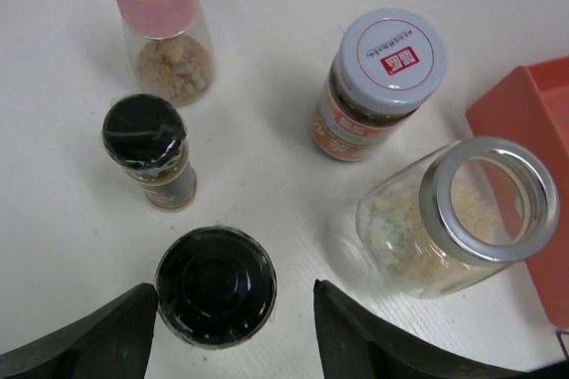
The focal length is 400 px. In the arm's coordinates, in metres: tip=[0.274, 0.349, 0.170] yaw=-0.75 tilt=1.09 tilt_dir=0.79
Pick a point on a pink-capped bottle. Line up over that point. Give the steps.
Pink-capped bottle: pixel (169, 45)
Going straight down, the gripper lands at: (234, 294)
Gap right in the image ≈ -0.038 m
Gap up in the image ≈ 0.158 m
Image right, in the arm's axes = (cos(yaw), sin(yaw)) = (cos(-0.75), sin(-0.75)) = (0.732, -0.682)
Image up, in the arm's axes = (-sin(yaw), cos(yaw)) = (0.682, 0.732)
Move = gap right × image right + gap up × image up = -0.038 × (0.732, -0.682) + 0.158 × (0.682, 0.732) = (0.080, 0.142) m
Target = tip + move = (0.274, 0.349) + (0.080, 0.142) = (0.354, 0.491) m
Distance to move = √(0.080² + 0.142²) = 0.163 m
Lined up before moving (within 0.02 m)? 0.163 ≥ 0.02, so no
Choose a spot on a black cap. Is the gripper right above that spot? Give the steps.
Black cap: pixel (217, 275)
Going straight down, the gripper lands at: (234, 294)
Gap right in the image ≈ -0.007 m
Gap up in the image ≈ 0.009 m
Image right, in the arm's axes = (cos(yaw), sin(yaw)) = (cos(-0.75), sin(-0.75)) = (0.732, -0.682)
Image up, in the arm's axes = (-sin(yaw), cos(yaw)) = (0.682, 0.732)
Move = gap right × image right + gap up × image up = -0.007 × (0.732, -0.682) + 0.009 × (0.682, 0.732) = (0.001, 0.011) m
Target = tip + move = (0.274, 0.349) + (0.001, 0.011) = (0.275, 0.360) m
Distance to move = √(0.001² + 0.011²) = 0.011 m
Lined up (within 0.02 m)? 0.011 < 0.02, so yes
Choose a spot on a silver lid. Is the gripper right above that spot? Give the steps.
Silver lid: pixel (507, 155)
Going straight down, the gripper lands at: (234, 294)
Gap right in the image ≈ 0.144 m
Gap up in the image ≈ 0.073 m
Image right, in the arm's axes = (cos(yaw), sin(yaw)) = (cos(-0.75), sin(-0.75)) = (0.732, -0.682)
Image up, in the arm's axes = (-sin(yaw), cos(yaw)) = (0.682, 0.732)
Move = gap right × image right + gap up × image up = 0.144 × (0.732, -0.682) + 0.073 × (0.682, 0.732) = (0.155, -0.045) m
Target = tip + move = (0.274, 0.349) + (0.155, -0.045) = (0.429, 0.304) m
Distance to move = √(0.155² + (-0.045)²) = 0.161 m
Lined up (within 0.02 m)? 0.161 ≥ 0.02, so no
